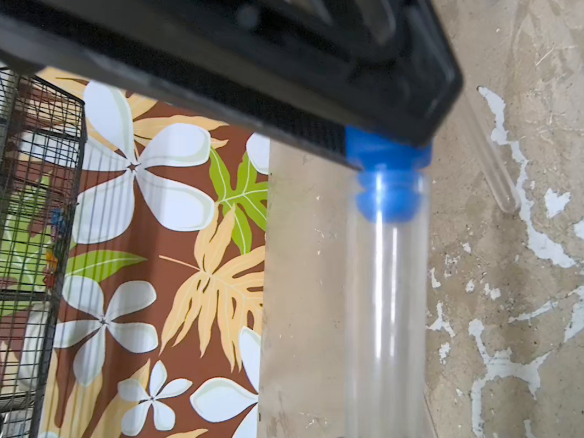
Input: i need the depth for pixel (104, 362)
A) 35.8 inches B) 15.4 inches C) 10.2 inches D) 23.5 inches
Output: D
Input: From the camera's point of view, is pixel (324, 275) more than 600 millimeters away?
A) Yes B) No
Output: B
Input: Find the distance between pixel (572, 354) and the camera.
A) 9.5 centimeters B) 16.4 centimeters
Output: B
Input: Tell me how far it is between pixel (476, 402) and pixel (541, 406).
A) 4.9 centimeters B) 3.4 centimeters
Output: A
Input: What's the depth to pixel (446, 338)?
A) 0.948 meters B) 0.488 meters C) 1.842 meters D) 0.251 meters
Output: D
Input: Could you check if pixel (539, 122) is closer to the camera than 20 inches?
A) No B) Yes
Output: B
